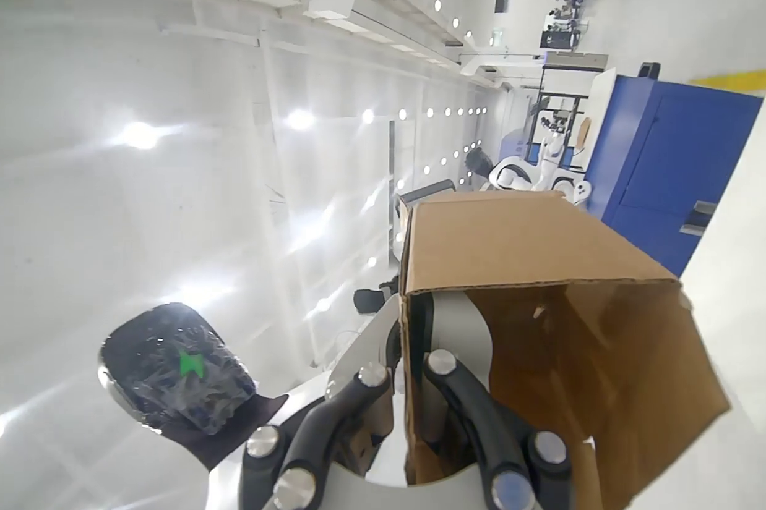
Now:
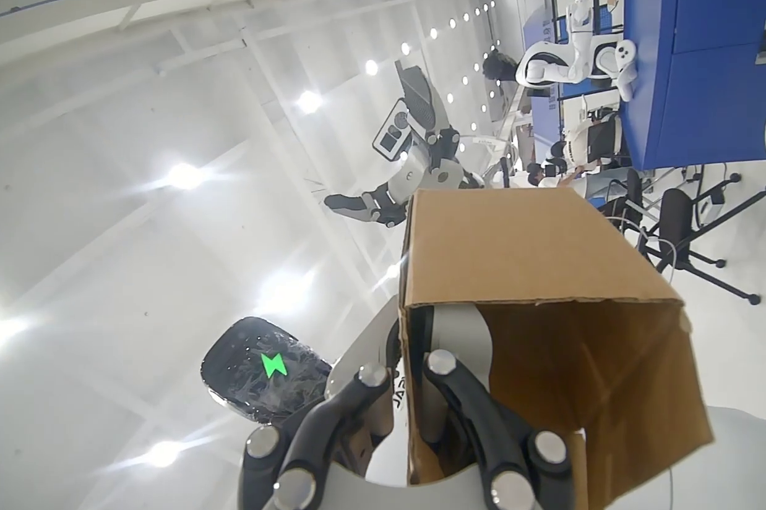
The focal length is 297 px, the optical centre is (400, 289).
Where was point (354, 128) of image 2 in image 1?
[334, 161]
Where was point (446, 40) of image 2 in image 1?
[438, 122]
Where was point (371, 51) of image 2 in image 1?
[372, 103]
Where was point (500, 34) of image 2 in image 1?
[482, 137]
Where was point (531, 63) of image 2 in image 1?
[505, 170]
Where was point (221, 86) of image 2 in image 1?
[220, 69]
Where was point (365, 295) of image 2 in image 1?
[287, 322]
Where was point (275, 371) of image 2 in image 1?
[191, 371]
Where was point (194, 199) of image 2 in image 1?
[143, 161]
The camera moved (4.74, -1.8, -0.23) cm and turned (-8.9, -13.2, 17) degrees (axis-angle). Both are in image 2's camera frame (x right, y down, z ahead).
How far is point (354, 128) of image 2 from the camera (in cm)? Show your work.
Match in image 1: (334, 161)
Lens distortion: small
With the camera's turn undone = (334, 161) rotated by (8.9, 13.2, -17) degrees = (358, 126)
Parallax in x = 358 - 354 = 4 px, too small to triangulate
Depth ~ 431.6 cm
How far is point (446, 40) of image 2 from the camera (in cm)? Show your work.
Match in image 1: (438, 122)
Lens distortion: too large to triangulate
Depth ~ 564.5 cm
